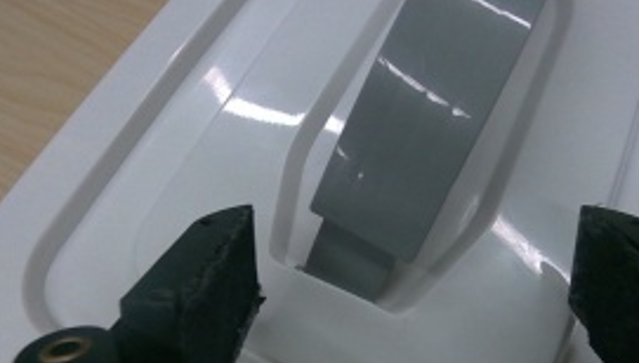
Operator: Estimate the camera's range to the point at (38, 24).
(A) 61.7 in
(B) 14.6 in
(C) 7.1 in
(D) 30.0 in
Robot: (B)
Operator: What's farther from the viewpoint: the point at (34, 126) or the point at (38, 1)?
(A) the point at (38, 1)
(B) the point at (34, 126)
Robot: (A)
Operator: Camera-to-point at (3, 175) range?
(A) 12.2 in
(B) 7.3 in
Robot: (A)
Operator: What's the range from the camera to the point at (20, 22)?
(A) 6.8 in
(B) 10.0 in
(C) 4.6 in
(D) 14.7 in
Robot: (D)
